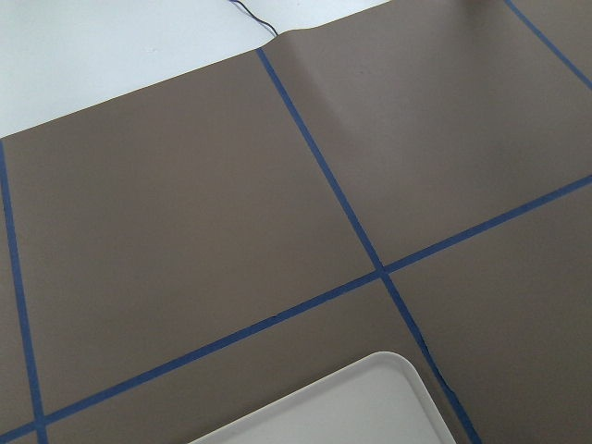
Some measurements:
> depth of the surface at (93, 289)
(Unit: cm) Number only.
50.6
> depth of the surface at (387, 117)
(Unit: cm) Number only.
59.4
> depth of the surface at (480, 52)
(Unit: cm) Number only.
63.7
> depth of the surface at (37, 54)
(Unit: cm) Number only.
82.6
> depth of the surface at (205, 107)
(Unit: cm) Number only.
61.7
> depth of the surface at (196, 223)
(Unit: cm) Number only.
53.8
